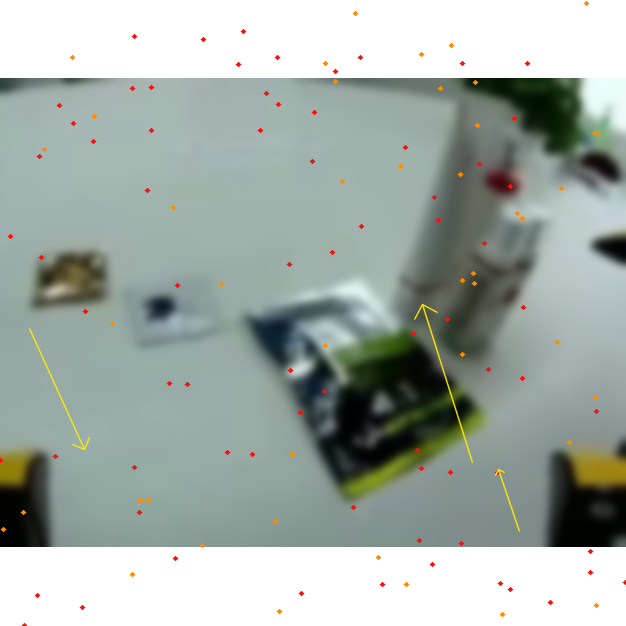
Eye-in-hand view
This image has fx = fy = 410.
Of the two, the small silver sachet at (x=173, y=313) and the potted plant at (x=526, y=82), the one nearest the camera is the small silver sachet.
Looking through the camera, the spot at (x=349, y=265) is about 39 cm away.
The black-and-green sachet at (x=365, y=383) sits 27 cm from the camera.
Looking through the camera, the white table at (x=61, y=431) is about 20 cm away.
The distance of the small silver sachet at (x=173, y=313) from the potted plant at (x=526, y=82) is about 97 cm.
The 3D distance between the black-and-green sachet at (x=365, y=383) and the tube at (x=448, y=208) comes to 14 cm.
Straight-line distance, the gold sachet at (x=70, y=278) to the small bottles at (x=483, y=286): 32 cm.
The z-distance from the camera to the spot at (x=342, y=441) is 24 cm.
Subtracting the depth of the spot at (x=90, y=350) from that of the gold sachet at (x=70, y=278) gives 4 cm.
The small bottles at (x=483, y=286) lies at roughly 28 cm from the camera.
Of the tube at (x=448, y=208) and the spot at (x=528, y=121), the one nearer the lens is the tube at (x=448, y=208).
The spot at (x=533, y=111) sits 81 cm from the camera.
